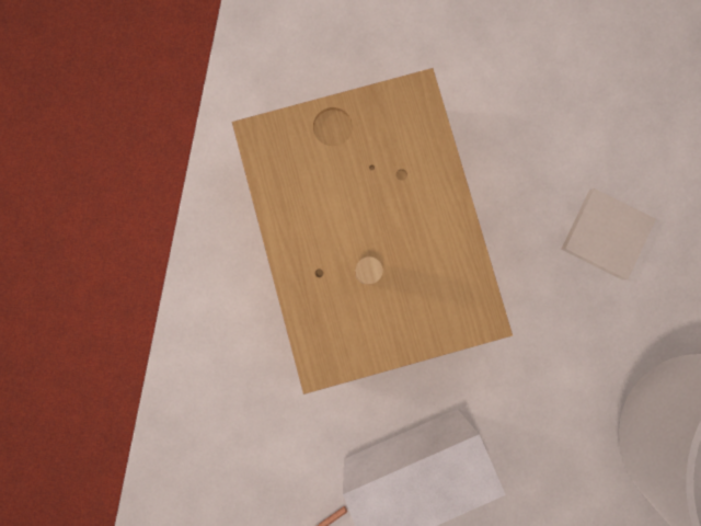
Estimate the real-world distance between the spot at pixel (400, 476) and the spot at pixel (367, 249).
about 0.163m

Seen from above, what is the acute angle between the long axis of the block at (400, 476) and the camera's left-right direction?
about 23°

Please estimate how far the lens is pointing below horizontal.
about 87°

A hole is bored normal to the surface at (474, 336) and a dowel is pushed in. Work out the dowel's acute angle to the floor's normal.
about 0°

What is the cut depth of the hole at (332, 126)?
about 0.004m

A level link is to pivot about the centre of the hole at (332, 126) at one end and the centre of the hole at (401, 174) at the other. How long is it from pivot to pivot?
about 0.061m

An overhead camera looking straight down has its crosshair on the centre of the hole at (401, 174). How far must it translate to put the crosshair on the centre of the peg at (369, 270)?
about 0.075m

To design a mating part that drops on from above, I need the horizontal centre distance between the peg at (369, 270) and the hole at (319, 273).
about 0.033m

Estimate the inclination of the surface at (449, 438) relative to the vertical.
about 0°

